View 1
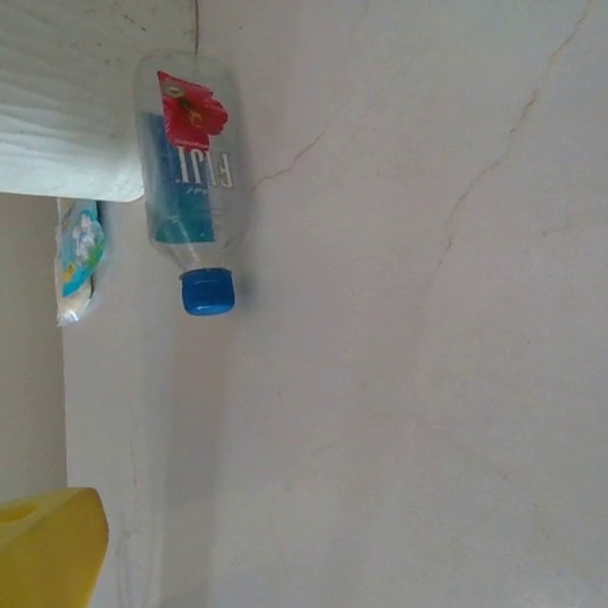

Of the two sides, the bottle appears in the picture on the left.
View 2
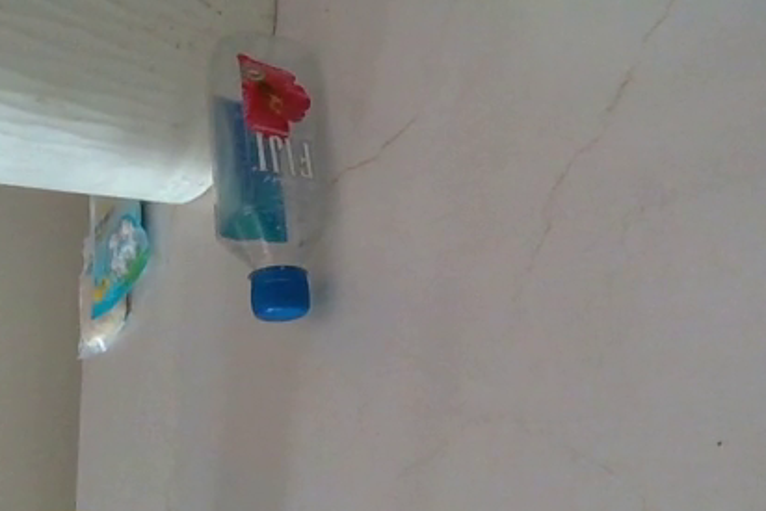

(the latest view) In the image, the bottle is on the left.
